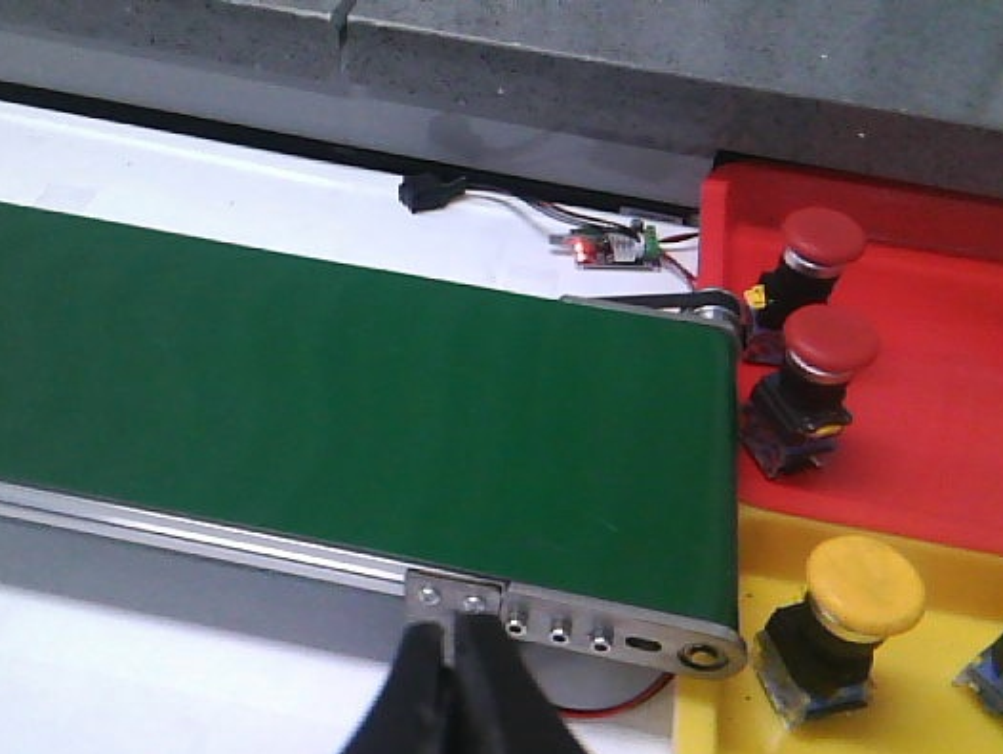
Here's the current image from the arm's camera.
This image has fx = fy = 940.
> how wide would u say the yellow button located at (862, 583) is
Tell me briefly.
Something like 0.036 meters.
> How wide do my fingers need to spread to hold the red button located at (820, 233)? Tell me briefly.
Somewhere near 0.035 meters.
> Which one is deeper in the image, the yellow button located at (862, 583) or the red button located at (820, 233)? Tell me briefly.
Looks like the red button.
